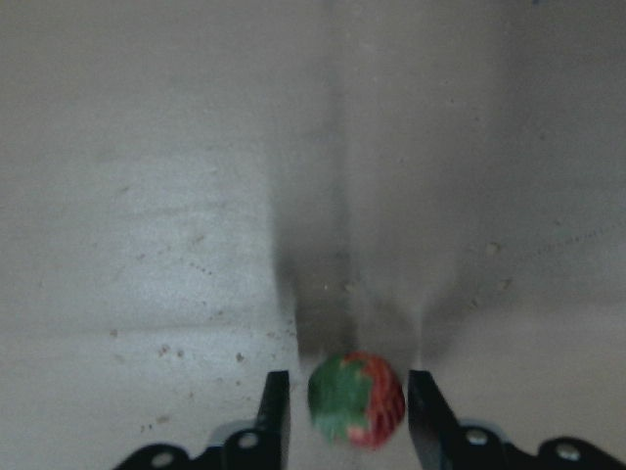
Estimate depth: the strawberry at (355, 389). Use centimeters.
14.3
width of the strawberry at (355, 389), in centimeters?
3.2
